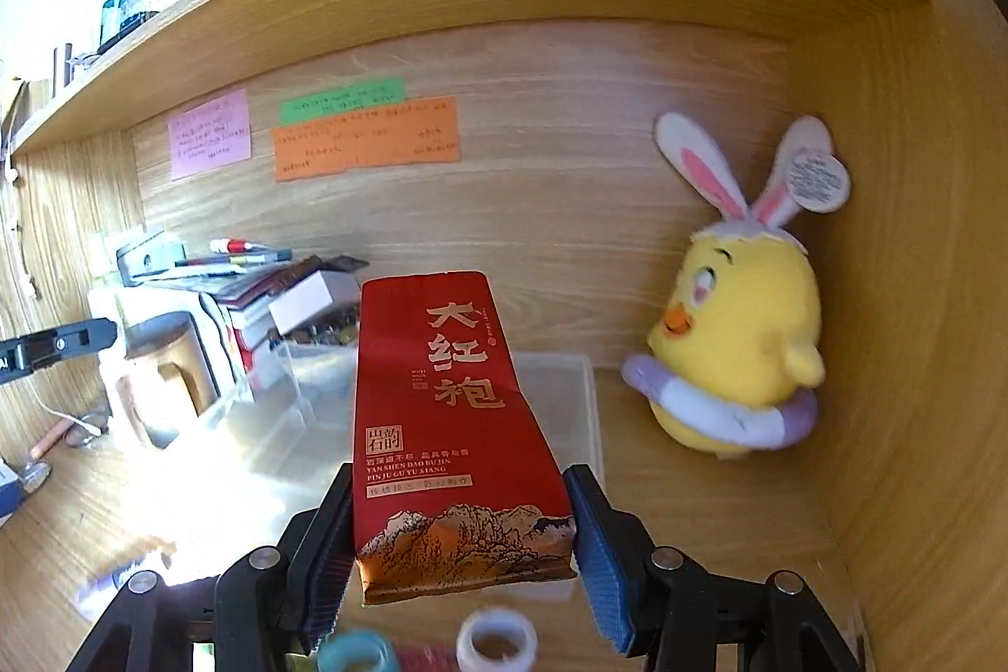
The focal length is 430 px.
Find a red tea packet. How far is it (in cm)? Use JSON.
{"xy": [450, 435], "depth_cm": 11.8}
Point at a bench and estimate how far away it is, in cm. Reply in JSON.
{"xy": [715, 533], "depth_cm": 23.8}
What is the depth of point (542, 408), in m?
0.33
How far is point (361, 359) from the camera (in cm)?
14.6
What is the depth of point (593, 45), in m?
0.29
